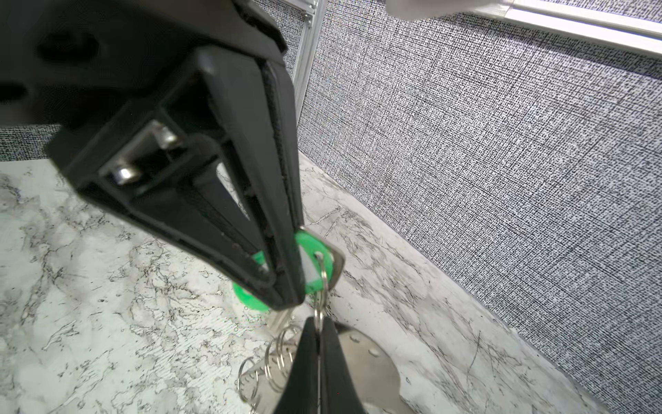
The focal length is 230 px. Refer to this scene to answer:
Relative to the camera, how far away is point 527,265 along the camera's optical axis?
0.477 m

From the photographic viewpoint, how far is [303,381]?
63mm

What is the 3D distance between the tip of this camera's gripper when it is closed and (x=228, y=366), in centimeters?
25.7

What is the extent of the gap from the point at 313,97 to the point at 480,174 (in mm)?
547

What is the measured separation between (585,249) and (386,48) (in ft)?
1.873

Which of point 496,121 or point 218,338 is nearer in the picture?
point 218,338

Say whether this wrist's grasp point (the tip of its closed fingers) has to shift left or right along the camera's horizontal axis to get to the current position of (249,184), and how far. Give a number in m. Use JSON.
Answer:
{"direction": "left", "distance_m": 0.020}

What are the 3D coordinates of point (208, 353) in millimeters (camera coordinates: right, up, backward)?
(-138, -177, -284)

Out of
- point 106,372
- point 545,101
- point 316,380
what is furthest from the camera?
point 545,101

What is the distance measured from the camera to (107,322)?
0.904ft

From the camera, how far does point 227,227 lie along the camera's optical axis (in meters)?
0.095

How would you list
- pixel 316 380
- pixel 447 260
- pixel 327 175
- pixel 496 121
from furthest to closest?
pixel 327 175, pixel 447 260, pixel 496 121, pixel 316 380

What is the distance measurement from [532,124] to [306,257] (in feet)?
1.819

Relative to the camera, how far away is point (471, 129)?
50.5cm

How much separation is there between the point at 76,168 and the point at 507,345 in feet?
2.057

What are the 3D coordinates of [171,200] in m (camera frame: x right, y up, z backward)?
(-0.054, -0.001, -0.085)

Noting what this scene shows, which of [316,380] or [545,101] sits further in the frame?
[545,101]

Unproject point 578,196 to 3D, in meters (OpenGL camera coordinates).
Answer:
(0.460, 0.004, -0.413)

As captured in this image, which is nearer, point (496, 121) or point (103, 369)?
point (103, 369)

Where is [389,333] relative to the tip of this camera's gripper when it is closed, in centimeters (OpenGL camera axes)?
(11.5, -15.7, -28.8)

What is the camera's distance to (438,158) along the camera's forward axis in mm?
561

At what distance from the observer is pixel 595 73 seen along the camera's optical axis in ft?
1.220

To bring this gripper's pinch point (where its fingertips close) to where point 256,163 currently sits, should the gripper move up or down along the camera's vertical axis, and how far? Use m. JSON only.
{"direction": "up", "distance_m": 0.059}

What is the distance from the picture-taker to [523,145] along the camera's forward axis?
450 mm

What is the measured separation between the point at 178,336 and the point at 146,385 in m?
0.050

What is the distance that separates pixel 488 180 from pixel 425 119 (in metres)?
0.190

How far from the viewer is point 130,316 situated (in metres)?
0.288
